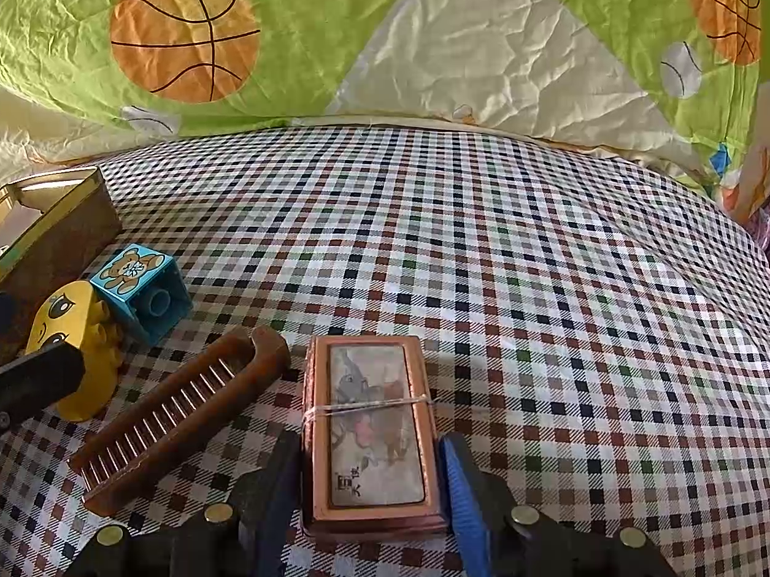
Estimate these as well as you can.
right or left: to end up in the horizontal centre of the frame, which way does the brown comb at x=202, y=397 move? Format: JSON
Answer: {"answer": "right"}
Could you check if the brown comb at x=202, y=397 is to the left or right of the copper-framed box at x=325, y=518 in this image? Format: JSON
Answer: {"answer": "left"}
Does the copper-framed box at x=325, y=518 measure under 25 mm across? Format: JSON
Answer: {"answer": false}
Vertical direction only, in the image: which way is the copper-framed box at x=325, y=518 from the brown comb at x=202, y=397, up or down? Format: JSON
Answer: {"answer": "down"}
